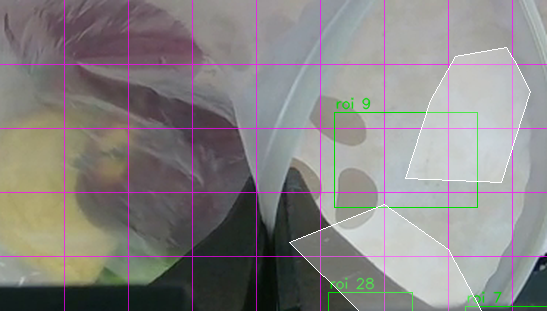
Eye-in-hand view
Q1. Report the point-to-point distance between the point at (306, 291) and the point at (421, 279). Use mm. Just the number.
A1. 349

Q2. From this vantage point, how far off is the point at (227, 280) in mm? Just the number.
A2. 85

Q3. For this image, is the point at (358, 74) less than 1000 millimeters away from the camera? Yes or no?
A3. Yes

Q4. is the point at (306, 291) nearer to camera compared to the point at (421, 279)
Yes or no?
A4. Yes

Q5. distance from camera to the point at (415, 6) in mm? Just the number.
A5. 418

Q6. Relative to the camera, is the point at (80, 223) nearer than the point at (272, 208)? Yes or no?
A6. No

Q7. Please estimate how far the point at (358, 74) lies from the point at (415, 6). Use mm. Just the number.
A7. 65

